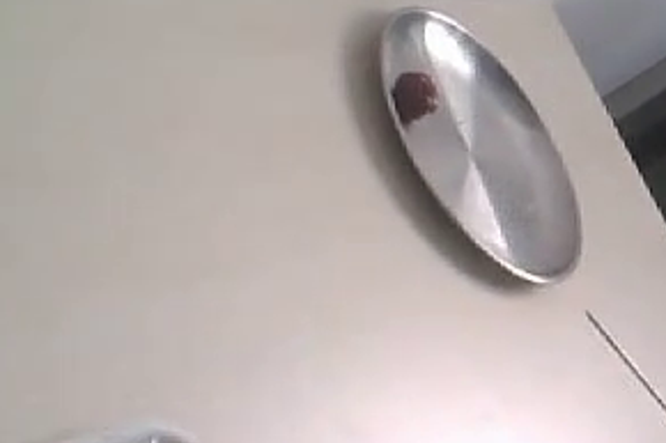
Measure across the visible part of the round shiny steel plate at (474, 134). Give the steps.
Real span ≈ 20.0 cm
Edges: (396, 14), (562, 275)
Span in the image = √((562 - 396)² + (275 - 14)²) = 309 px
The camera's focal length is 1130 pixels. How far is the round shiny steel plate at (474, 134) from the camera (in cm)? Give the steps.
Depth = focal length · real span / span in the image = 1130 · 20.0 / 309 = 73.1 cm
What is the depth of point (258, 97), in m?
0.588
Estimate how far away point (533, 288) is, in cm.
74.0
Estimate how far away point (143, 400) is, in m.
0.443
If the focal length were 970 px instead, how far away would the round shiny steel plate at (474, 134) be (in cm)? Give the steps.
Depth = focal length · real span / span in the image = 970 · 20.0 / 309 = 62.8 cm
